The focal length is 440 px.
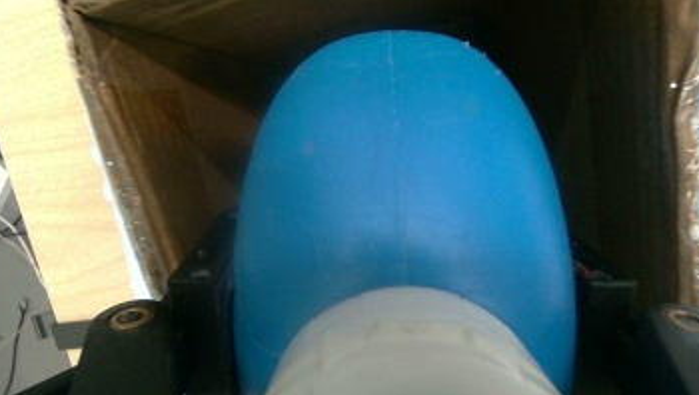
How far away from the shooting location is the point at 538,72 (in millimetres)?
125

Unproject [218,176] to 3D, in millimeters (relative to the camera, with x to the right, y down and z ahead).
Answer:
(-33, -5, 110)

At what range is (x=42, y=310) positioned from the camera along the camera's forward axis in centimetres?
107.3

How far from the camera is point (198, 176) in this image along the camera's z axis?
9.6 centimetres

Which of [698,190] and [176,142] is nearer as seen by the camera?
[698,190]

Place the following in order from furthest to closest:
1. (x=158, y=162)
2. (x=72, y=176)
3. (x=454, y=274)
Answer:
1. (x=72, y=176)
2. (x=158, y=162)
3. (x=454, y=274)

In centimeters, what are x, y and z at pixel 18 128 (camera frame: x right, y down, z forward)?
(-22.0, -4.6, 28.1)

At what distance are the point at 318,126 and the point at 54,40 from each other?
0.275 m

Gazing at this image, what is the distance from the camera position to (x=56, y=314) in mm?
308

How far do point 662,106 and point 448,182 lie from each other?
0.037 metres

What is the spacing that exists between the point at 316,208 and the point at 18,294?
133.1 cm

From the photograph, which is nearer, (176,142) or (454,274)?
(454,274)

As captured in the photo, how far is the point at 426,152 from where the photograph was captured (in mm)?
69

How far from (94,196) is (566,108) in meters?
0.281

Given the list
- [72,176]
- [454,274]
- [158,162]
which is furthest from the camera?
[72,176]

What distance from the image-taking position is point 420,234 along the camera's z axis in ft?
0.216

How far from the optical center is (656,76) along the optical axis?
0.071 m

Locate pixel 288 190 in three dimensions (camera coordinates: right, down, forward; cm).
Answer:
(-1.0, -0.1, 7.1)

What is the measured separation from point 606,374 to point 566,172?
0.188ft

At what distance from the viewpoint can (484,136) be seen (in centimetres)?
7.2

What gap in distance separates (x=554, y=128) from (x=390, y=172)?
73 mm

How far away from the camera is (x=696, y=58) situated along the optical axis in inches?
2.57
